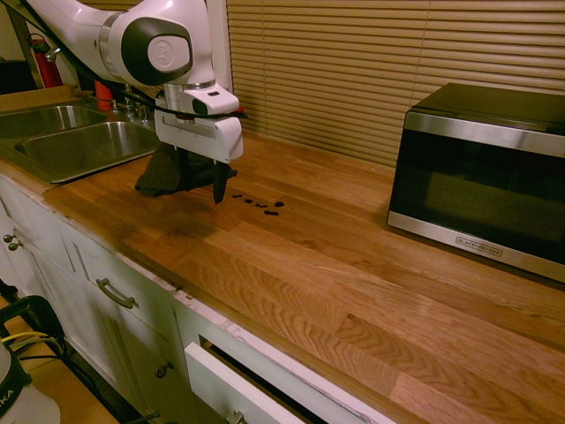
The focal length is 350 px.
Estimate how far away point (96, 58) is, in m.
0.48
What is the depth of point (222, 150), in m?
0.58
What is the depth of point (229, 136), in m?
0.56
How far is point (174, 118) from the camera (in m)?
0.63
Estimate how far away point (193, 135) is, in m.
0.61
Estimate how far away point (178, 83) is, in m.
0.56
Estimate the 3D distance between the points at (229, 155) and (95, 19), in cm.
25.6
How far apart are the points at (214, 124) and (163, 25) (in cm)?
15.2
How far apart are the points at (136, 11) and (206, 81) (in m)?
0.14
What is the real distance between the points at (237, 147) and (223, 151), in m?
0.02
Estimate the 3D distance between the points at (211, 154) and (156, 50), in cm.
18.6
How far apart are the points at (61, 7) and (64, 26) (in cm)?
2.3
